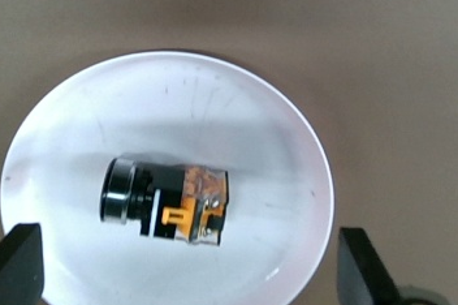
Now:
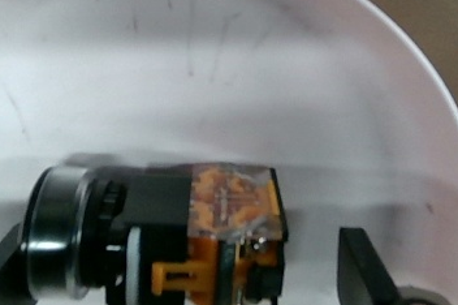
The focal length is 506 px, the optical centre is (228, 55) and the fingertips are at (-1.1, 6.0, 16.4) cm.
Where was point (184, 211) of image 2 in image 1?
[181, 185]
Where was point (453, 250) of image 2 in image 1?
[322, 214]
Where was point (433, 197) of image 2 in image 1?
[314, 188]
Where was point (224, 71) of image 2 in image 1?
[209, 116]
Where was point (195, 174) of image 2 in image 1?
[187, 169]
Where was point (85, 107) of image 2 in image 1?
[135, 129]
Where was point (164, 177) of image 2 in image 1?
[171, 170]
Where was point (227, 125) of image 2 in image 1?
[207, 143]
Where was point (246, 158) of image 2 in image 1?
[214, 162]
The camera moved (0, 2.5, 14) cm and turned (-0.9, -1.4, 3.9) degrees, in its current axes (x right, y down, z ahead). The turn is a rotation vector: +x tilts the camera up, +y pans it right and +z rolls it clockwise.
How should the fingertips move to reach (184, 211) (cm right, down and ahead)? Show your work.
Match in image 1: (181, 185)
Lens distortion: small, but the point shifts too little to triangulate reliably
Depth ≈ 13.0 cm
Right of the camera = (x - centre x) * depth / focal length = (184 - 228) * 13.0 / 506 = -1.1 cm
Down from the camera = (y - centre y) * depth / focal length = (211 - 55) * 13.0 / 506 = 4.0 cm
Offset = (right, down, depth) - fingertips = (-1.1, 4.0, 13.0) - (-1.1, 6.0, 16.4) = (0.0, -2.0, -3.4) cm
Between the fingers? no
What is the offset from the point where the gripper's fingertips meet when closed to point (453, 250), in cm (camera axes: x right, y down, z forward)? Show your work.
Match in image 1: (322, 214)
Lens distortion: small
With the camera's turn undone = (322, 214) rotated by (0.9, 1.4, -3.9) degrees = (345, 199)
Parallax in x = 345 - 453 = -108 px
Pixels from centre = 345 - 228 = 117 px
Depth = (focal length * move right - pixels from centre * move ahead) / parallax = (506 * 0 - 117 * 14) / (-108) = (0 - 1638) / (-108) = -1638 / (-108) = 15.2 cm
Right of the camera = (x - centre x) * depth / focal length = (453 - 228) * 15.2 / 506 = 6.8 cm
Down from the camera = (y - centre y) * depth / focal length = (250 - 55) * 15.2 / 506 = 5.9 cm
Offset = (right, down, depth) - fingertips = (6.8, 5.9, 15.2) - (-1.1, 6.0, 16.4) = (7.9, -0.1, -1.2) cm
Between the fingers? no
